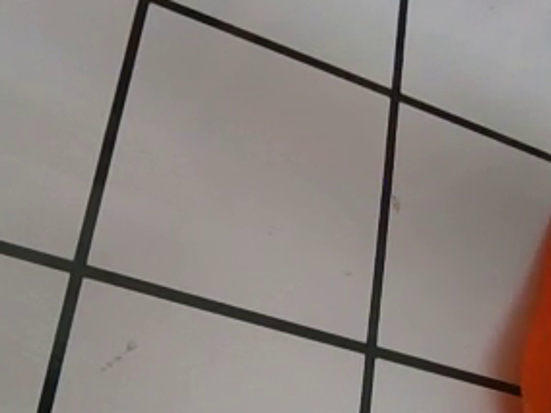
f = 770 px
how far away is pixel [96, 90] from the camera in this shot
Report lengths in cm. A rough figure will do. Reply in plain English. The z-distance from the camera to pixel [96, 90] is 24 cm.
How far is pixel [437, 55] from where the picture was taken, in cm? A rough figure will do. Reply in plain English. From the lens, pixel [437, 55] is about 31 cm away.
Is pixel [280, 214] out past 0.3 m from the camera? No.
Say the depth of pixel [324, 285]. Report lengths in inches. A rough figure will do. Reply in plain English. Seen from the camera, pixel [324, 285] lies at a depth of 10 in.
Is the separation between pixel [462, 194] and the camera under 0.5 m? Yes.
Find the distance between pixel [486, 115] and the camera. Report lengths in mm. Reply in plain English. From where the picture was taken, pixel [486, 115] is about 314 mm away.
